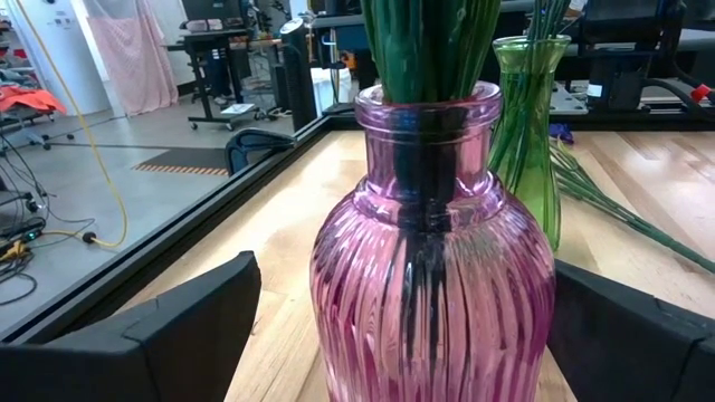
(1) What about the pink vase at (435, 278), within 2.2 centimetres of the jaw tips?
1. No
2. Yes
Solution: 1.
